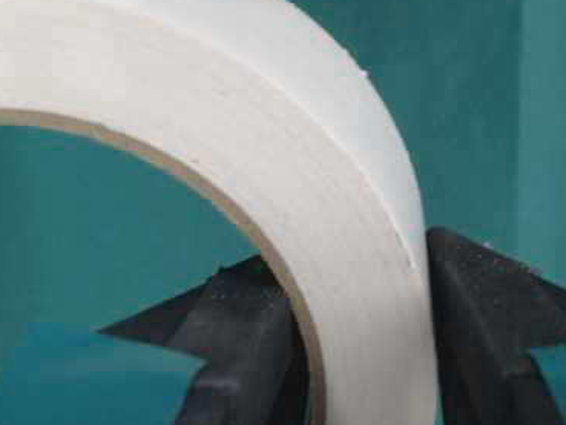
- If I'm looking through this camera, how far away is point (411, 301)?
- 12 centimeters
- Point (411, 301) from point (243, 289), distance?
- 2 centimeters
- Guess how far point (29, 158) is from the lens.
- 30 centimeters
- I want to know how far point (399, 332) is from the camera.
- 13 centimeters
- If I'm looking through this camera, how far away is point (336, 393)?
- 13 centimeters
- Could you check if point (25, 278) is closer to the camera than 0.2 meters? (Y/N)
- N
